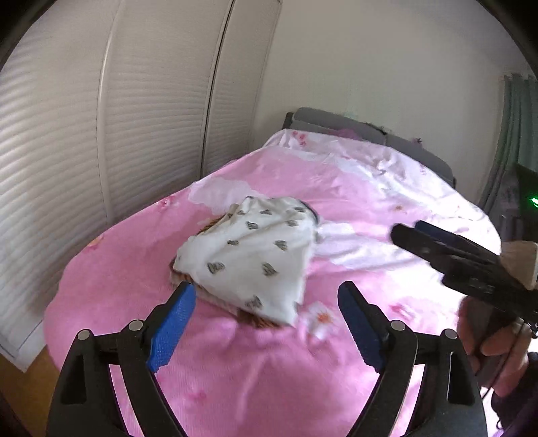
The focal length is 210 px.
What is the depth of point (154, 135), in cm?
91.7
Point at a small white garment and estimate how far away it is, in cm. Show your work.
Position in the image: (249, 255)
Edge pixels: (196, 234), (306, 272)
Span in pixels = sqrt((306 - 196)**2 + (272 - 234)**2) = 116 px
Actual span ~ 16.1 cm
Depth = focal length * actual span / span in pixels = 210 * 16.1 / 116 = 29.1 cm
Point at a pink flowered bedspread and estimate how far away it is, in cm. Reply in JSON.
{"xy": [387, 202], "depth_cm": 59.8}
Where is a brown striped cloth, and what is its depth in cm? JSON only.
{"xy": [259, 321], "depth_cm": 26.7}
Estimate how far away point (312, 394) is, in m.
0.179
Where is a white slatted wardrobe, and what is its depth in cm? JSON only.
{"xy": [101, 134], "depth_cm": 58.6}
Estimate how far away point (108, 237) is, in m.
0.317
